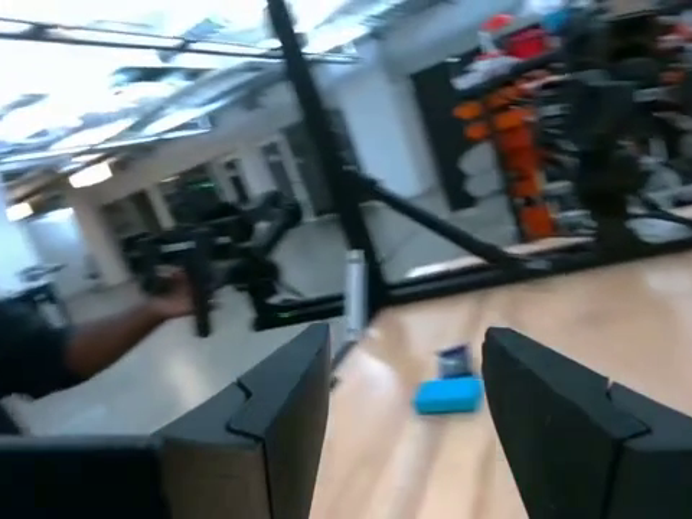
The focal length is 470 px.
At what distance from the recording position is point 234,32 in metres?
4.656

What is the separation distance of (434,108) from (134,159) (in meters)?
3.197

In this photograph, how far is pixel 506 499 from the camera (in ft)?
1.025

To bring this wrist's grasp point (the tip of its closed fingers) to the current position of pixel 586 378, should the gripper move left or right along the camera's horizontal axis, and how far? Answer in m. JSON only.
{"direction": "right", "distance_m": 0.025}

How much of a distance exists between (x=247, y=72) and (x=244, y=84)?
0.126 meters

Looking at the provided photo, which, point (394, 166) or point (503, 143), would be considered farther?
point (394, 166)

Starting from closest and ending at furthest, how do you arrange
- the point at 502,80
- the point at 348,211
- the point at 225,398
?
the point at 225,398, the point at 348,211, the point at 502,80

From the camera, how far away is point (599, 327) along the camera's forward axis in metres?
0.472

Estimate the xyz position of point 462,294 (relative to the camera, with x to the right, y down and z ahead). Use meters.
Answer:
(0.176, 0.053, 0.698)

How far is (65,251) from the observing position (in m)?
4.951

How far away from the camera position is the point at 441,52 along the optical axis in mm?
4767

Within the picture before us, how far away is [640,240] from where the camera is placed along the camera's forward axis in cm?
58.5

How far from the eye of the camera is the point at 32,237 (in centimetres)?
485.8

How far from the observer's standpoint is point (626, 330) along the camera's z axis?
44.8cm

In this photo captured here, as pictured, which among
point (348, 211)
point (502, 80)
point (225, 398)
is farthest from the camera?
point (502, 80)

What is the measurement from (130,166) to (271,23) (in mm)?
4903

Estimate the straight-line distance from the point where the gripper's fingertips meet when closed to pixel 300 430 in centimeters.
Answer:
4.1

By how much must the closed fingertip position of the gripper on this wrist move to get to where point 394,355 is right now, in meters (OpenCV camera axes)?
(0.048, 0.102, 0.480)

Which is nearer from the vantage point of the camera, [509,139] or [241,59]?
[509,139]

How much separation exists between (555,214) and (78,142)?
15.455 feet

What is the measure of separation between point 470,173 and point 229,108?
3.376m

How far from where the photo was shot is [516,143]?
238.0cm

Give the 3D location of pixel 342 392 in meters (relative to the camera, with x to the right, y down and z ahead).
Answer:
(-0.004, 0.155, 0.542)

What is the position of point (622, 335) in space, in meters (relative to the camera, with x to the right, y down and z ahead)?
(0.271, 0.074, 0.446)

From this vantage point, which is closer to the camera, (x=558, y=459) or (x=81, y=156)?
(x=558, y=459)

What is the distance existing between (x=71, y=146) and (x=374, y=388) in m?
5.355

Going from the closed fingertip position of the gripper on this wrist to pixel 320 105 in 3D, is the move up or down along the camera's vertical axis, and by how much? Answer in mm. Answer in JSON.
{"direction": "up", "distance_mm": 248}
